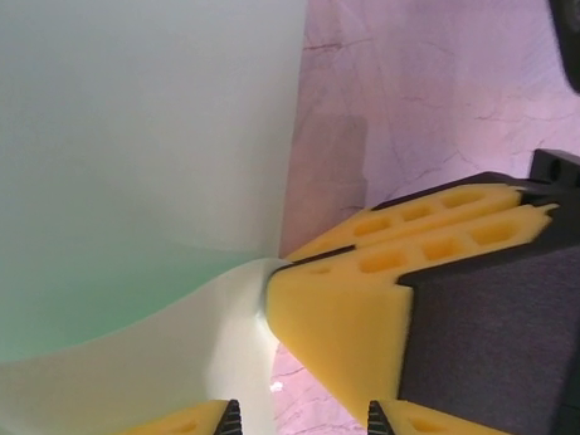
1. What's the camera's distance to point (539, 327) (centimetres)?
9.1 centimetres.
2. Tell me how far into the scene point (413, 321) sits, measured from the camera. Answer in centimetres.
9.1 centimetres.
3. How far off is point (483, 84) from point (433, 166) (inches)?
1.6 inches.
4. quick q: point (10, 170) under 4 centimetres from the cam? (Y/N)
N.
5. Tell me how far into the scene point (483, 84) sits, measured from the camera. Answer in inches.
7.4 inches.
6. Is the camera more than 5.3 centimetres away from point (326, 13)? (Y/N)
Y.
